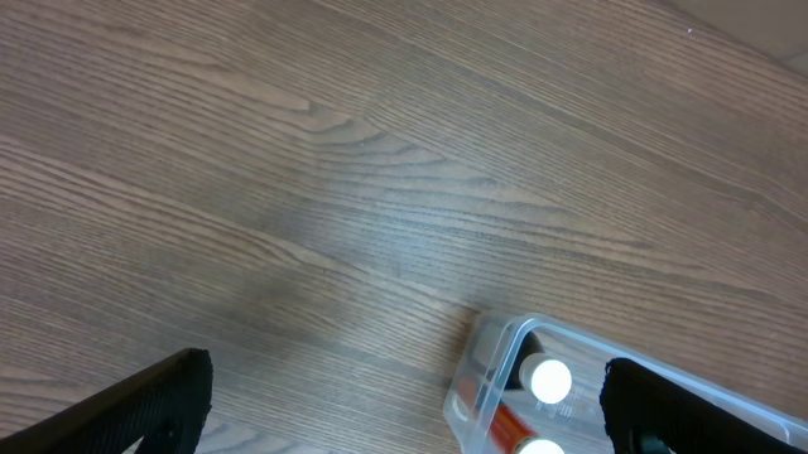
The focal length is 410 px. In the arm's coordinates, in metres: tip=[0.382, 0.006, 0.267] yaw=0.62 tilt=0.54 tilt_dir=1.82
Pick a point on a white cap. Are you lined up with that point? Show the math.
White cap: at (546, 377)
Spot straight below the gripper: (338, 279)
Offset right in the image ≈ 0.134 m
Offset up in the image ≈ -0.057 m
Image right, in the arm's axes = (cos(yaw), sin(yaw)) = (cos(0.62), sin(0.62)) = (0.814, 0.581)
Image up, in the arm's axes = (-sin(yaw), cos(yaw)) = (-0.581, 0.814)
Move = offset right × image right + offset up × image up = 0.134 × (0.814, 0.581) + (-0.057) × (-0.581, 0.814) = (0.142, 0.031) m
Target = tip + move = (0.382, 0.006) + (0.142, 0.031) = (0.524, 0.037) m
Length of the move = √(0.142² + 0.031²) = 0.145 m
Lined up (within 0.02 m)? 0.145 ≥ 0.02, so no
